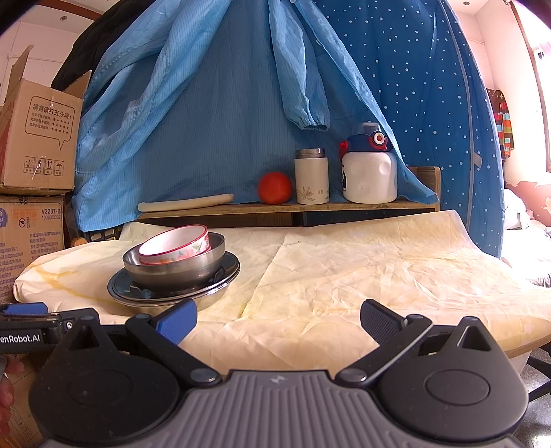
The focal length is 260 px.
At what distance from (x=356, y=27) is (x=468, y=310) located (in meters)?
0.612

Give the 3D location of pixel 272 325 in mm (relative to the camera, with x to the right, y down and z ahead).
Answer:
(-5, 66, 191)

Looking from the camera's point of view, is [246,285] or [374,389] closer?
[374,389]

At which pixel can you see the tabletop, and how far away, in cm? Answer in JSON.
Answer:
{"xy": [344, 276], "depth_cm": 30.5}

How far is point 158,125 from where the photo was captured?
1.681 feet

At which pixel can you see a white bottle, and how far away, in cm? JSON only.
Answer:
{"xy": [370, 169], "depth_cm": 42.6}

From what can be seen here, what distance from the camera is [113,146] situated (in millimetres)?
381

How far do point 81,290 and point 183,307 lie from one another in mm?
291

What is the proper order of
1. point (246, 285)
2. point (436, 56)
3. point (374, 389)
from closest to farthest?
point (374, 389)
point (246, 285)
point (436, 56)

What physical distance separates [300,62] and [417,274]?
419 mm

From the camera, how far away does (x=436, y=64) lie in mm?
406

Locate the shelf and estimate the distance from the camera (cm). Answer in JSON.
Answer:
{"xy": [286, 207], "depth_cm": 49.5}

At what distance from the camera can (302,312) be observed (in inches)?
9.45

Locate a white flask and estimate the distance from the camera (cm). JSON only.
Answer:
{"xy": [312, 177], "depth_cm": 46.8}

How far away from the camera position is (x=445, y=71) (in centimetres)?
40.6

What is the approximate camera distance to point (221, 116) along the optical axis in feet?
1.744

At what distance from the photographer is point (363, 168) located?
0.432m

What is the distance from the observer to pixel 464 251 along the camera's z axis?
0.332 m

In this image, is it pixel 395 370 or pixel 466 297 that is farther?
pixel 466 297

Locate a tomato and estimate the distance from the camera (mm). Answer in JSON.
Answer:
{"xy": [274, 188], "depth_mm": 496}

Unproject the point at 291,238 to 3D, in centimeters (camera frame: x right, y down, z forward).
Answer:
(2.3, -0.3, 48.7)

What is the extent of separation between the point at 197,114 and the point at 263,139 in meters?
0.186
